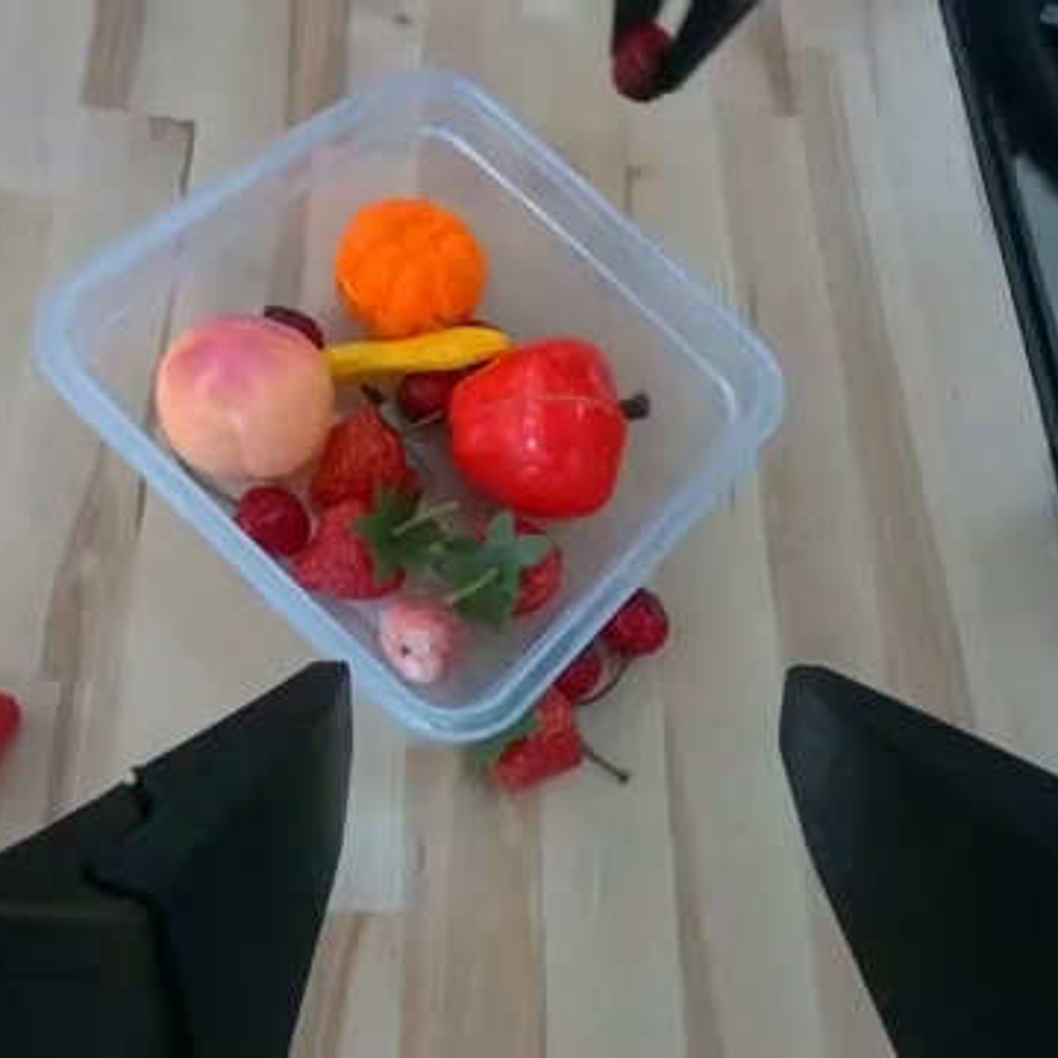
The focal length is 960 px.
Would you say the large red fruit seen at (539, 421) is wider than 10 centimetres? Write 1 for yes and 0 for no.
0
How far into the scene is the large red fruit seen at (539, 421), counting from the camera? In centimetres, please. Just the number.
30
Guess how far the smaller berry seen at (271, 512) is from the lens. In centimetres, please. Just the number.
30
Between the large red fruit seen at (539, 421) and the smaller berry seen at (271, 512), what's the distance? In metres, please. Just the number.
0.09
